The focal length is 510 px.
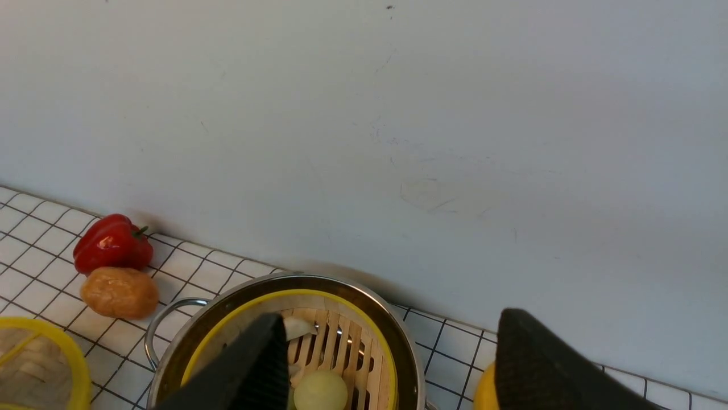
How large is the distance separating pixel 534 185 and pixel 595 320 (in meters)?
0.205

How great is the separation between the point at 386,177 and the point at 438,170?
2.28 inches

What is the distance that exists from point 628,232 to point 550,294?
0.418 ft

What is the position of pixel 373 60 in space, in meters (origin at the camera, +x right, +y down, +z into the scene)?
(-0.001, -0.125, 0.421)

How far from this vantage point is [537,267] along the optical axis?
535 mm

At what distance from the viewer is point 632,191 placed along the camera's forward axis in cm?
42.6

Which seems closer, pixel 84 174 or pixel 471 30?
pixel 471 30

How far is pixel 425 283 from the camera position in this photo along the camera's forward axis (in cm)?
62.8

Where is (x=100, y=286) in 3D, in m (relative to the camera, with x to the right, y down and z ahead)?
(-0.337, 0.089, 0.638)

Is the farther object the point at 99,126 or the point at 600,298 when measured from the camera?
the point at 99,126

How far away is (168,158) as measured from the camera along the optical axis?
2.048 feet

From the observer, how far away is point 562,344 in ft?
0.314

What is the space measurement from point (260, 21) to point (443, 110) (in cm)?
17.0

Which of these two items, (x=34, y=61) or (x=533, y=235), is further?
(x=34, y=61)

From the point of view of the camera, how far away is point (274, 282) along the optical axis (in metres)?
0.612

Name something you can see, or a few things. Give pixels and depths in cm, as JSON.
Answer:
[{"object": "pot", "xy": [347, 284], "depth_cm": 61.5}]

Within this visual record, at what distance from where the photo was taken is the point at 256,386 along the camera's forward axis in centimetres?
9.2

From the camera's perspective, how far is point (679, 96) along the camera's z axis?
357 millimetres
